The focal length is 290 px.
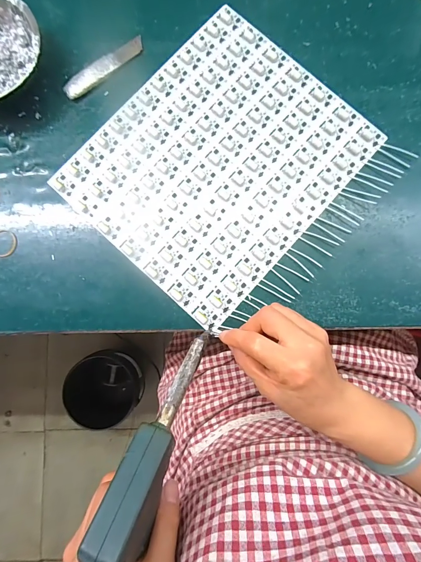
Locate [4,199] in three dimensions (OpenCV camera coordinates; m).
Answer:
(-0.225, -0.090, 0.323)

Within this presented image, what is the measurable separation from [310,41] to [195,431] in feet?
1.578

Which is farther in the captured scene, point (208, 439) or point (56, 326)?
point (208, 439)

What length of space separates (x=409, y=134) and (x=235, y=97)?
0.659ft

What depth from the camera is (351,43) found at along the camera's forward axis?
34.7 centimetres

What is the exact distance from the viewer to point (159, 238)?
315mm

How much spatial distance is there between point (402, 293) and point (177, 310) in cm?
23.7

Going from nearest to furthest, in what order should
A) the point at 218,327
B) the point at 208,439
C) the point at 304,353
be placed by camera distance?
the point at 304,353 → the point at 218,327 → the point at 208,439

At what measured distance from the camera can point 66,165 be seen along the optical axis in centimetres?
32.3

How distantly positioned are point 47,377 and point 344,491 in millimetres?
1050

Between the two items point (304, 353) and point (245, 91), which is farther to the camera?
point (245, 91)

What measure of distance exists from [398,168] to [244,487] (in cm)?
34.9

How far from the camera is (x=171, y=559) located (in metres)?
0.214

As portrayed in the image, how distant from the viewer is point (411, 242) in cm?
31.5

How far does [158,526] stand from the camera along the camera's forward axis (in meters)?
0.224

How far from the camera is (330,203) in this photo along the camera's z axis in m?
0.320

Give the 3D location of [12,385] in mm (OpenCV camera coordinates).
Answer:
(-696, 368, 1039)

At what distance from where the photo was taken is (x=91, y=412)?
0.872 m

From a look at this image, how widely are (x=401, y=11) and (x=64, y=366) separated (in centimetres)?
119.3

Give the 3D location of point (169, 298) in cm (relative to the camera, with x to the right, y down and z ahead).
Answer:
(-4.3, 1.8, 31.0)

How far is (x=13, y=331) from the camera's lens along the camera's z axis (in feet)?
1.016

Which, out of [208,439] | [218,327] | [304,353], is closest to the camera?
[304,353]

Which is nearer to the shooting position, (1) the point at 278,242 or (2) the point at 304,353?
(2) the point at 304,353
